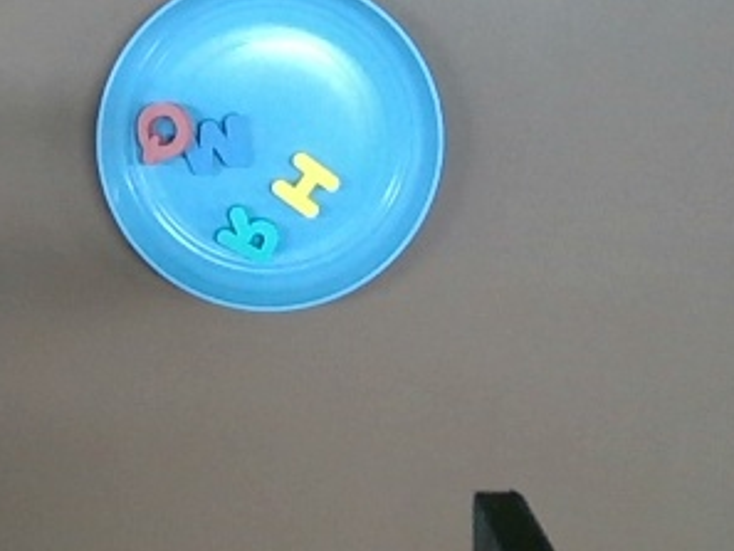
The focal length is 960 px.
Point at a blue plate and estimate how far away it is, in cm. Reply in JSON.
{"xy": [270, 119], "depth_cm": 56.2}
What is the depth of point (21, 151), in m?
0.568
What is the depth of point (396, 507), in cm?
61.0
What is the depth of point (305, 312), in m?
0.587
